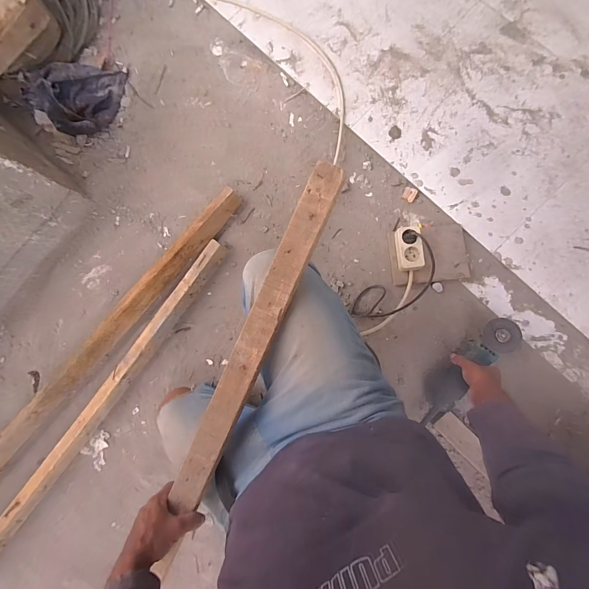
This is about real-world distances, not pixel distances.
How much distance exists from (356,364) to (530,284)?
0.575m

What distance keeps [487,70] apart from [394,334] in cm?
74.6

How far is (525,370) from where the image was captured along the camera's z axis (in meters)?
0.752

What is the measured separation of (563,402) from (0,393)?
4.969 feet

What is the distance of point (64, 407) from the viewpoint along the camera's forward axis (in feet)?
2.895

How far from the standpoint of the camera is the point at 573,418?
738 mm

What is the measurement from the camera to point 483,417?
51.9 centimetres

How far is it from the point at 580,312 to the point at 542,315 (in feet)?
0.258

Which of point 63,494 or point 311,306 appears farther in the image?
point 63,494

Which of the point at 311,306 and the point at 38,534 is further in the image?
the point at 38,534

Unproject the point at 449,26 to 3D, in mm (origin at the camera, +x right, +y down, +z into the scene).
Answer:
(423, -733, 849)

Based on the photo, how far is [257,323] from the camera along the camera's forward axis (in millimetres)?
503

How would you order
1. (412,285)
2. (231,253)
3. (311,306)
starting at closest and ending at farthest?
(311,306) < (412,285) < (231,253)

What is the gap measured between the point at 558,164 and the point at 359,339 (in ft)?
2.412

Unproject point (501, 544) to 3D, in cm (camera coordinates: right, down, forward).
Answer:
(14.4, 17.3, 21.5)

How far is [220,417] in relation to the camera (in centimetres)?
51.7

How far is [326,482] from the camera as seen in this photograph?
1.120ft

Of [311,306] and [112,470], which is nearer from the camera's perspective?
[311,306]

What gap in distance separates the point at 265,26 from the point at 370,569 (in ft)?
3.948

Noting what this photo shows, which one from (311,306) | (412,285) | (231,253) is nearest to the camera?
(311,306)

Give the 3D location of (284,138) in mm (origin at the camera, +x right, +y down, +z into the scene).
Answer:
(-28, -445, 885)

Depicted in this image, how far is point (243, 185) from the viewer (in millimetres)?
872

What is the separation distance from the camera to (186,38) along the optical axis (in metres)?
0.943
